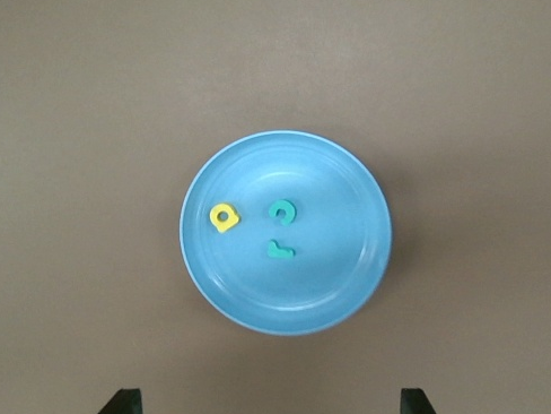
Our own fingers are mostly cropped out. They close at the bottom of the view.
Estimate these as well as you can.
Along the viewing direction, how far away is the blue plate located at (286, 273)? about 17.2 inches
